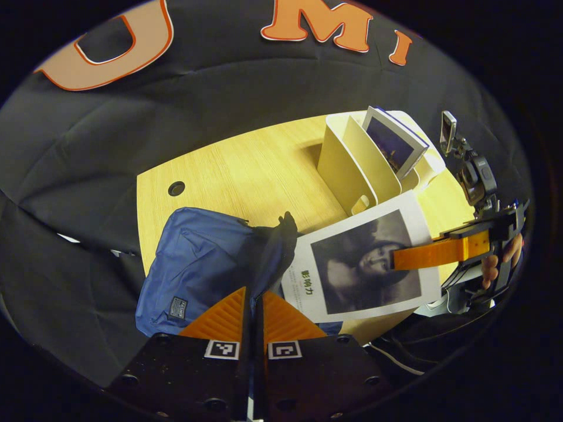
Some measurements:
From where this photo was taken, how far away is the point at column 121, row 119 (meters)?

0.270m or so.

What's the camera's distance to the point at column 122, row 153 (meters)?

Looks like 0.354m.

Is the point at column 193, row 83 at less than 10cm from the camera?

No.

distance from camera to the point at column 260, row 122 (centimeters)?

That's 52.7cm.

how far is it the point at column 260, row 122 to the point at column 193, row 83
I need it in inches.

Close to 10.3in.

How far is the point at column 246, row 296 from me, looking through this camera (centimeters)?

11.6cm or so.

